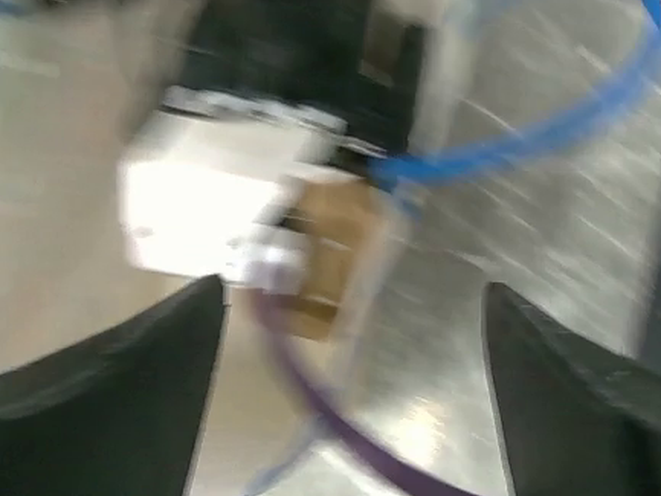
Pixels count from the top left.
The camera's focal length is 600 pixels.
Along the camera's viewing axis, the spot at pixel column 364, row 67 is 10.4 in out.
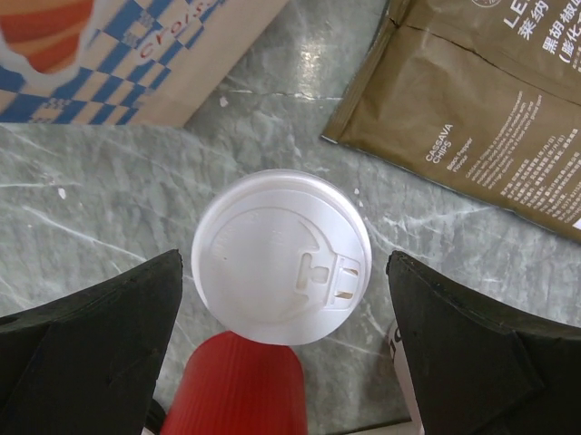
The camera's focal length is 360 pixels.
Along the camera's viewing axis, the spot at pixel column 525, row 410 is 2.5 in out.
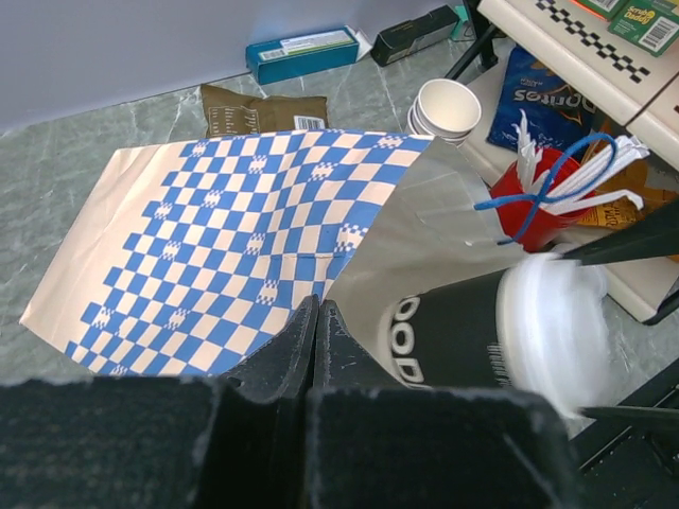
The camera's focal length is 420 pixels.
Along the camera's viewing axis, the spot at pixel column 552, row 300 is 7.8 in out.
